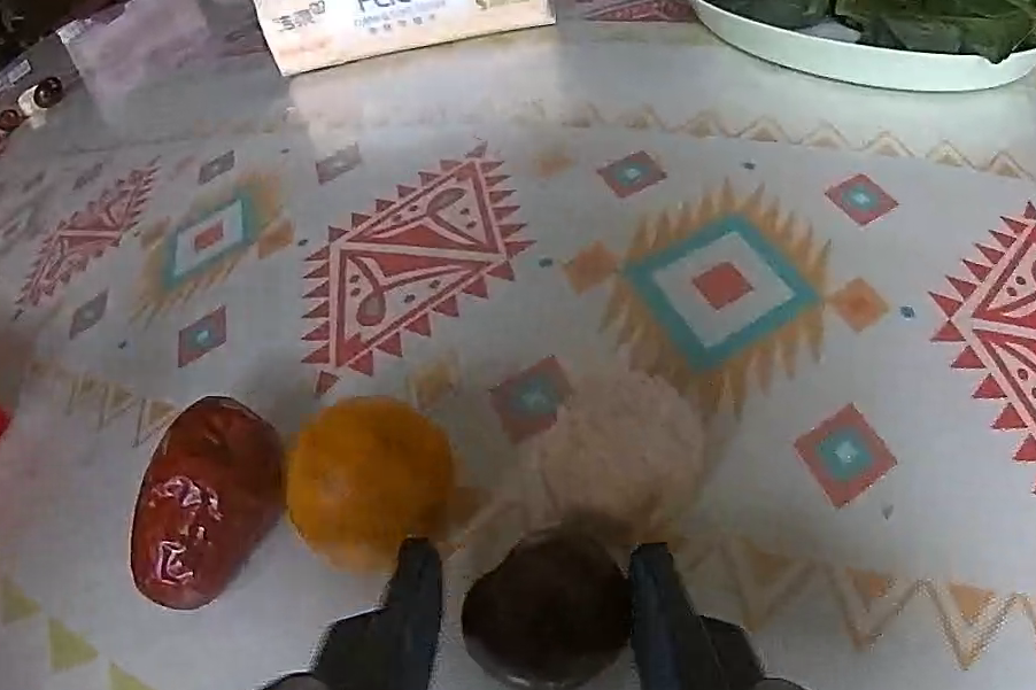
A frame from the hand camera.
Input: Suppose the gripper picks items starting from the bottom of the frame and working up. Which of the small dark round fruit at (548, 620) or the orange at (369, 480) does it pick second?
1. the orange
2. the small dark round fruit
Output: 1.
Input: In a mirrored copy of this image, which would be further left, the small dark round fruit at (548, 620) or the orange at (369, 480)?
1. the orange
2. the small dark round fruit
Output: 2.
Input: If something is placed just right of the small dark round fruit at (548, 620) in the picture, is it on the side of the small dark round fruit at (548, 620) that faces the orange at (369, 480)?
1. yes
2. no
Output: 2.
